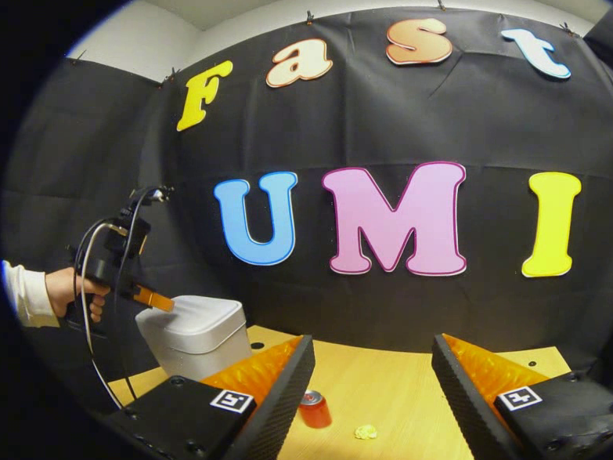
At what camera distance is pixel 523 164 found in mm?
392

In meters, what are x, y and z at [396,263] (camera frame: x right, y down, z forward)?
(0.219, 0.095, 0.583)

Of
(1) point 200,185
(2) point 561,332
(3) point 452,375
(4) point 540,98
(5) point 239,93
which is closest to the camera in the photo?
(3) point 452,375

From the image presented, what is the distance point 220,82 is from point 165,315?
0.923 meters

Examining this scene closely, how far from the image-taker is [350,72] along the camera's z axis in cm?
57.1

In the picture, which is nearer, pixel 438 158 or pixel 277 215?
pixel 438 158

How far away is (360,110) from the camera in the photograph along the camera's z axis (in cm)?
57.2

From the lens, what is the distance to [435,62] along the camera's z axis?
1.505 ft

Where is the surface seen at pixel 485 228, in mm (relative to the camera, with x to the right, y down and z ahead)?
(401, -5, 460)

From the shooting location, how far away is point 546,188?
367 millimetres

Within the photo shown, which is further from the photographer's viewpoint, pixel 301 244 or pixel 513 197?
pixel 301 244

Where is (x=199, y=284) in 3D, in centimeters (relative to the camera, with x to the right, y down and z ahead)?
(-48.4, 25.9, 101.0)

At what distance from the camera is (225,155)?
80.2 centimetres

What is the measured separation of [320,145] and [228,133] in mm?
374

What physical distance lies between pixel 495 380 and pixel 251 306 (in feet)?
2.994

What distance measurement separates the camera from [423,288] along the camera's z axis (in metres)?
0.563

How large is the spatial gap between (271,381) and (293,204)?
0.625 meters

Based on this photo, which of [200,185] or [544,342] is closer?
[544,342]

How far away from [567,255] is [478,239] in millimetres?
268

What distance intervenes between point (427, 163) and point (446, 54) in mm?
390

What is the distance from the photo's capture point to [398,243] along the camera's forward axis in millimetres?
567

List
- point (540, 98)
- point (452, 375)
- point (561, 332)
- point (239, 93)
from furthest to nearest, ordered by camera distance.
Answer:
1. point (239, 93)
2. point (561, 332)
3. point (540, 98)
4. point (452, 375)

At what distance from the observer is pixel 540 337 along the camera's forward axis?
0.413 metres
